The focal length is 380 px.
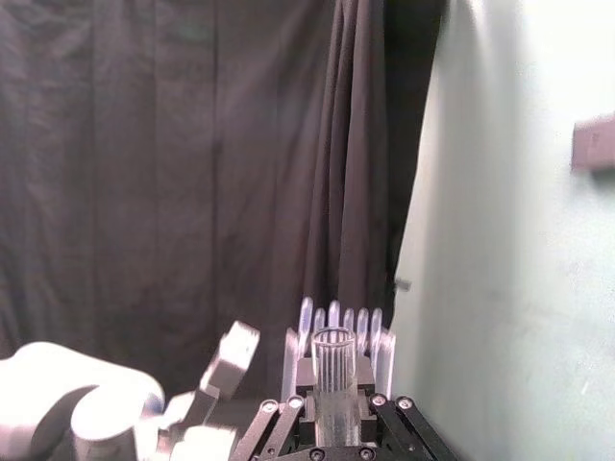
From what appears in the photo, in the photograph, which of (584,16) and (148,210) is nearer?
(584,16)

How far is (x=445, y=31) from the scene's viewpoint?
113.3cm

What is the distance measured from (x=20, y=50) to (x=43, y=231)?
1.619 feet

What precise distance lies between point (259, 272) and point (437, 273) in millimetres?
575

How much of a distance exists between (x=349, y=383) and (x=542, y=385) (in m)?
0.873

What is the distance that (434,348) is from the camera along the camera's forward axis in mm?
1268

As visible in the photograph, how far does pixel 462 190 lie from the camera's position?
1.080m

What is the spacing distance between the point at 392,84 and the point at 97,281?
3.333ft

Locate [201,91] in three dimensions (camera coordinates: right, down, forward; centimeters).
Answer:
(-32.0, -42.1, 109.4)

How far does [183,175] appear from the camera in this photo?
1.112 meters

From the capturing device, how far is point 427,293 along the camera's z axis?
51.32 inches

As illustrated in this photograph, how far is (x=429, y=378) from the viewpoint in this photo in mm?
1317

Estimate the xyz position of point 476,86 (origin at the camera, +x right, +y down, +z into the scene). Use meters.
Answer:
(0.438, -0.399, 1.000)

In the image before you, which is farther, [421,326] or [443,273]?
[421,326]

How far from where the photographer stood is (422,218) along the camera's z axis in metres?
1.315

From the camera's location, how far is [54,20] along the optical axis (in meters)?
1.022

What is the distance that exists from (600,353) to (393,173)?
2.082 ft

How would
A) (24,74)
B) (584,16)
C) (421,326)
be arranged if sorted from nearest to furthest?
1. (584,16)
2. (24,74)
3. (421,326)

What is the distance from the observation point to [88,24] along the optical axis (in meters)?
1.038

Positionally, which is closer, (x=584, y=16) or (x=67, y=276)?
(x=584, y=16)

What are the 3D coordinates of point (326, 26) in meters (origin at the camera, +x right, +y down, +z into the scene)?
(0.043, -0.603, 1.076)

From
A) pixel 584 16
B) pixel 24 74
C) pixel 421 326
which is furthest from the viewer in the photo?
pixel 421 326

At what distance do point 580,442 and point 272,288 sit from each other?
0.819 metres
